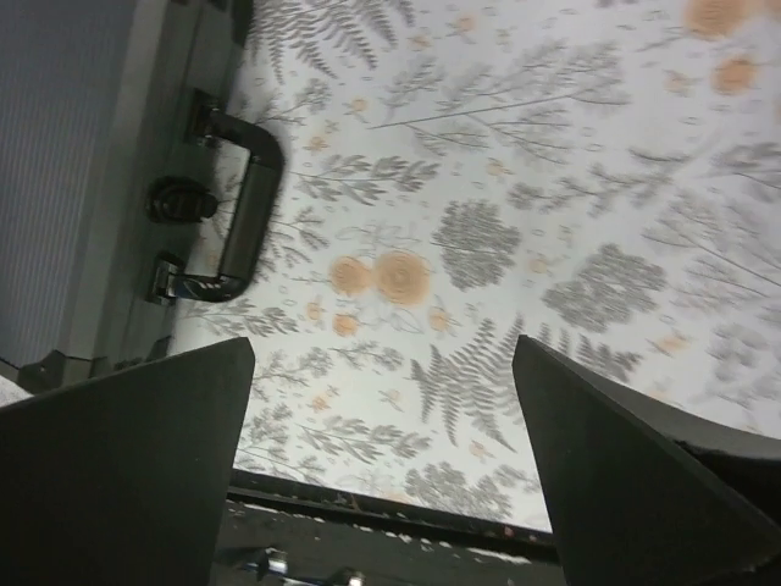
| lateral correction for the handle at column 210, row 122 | Left: 11.8 centimetres. |
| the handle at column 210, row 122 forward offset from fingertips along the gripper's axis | 22.0 centimetres. |
